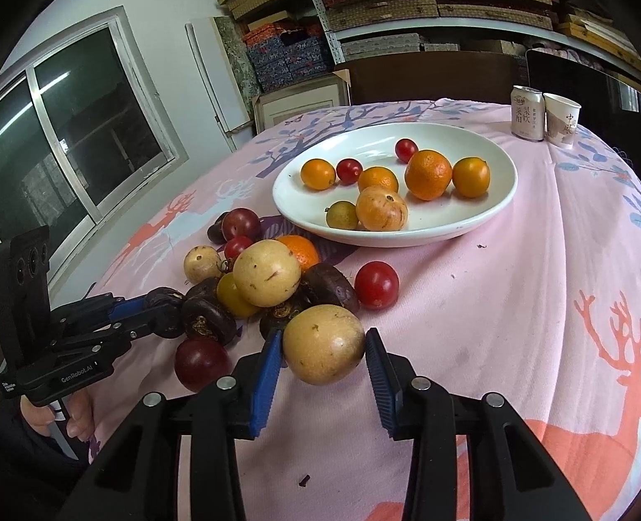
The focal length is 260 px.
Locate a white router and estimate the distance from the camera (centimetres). I can't find the white router in this picture.
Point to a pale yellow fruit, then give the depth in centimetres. (323, 343), 10.5 cm
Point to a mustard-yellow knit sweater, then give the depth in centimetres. I can't tell, because I don't see any mustard-yellow knit sweater.
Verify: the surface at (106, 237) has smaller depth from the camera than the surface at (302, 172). no
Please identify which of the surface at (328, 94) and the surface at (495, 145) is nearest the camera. Comparing the surface at (328, 94) and the surface at (495, 145), the smaller distance from the camera belongs to the surface at (495, 145).
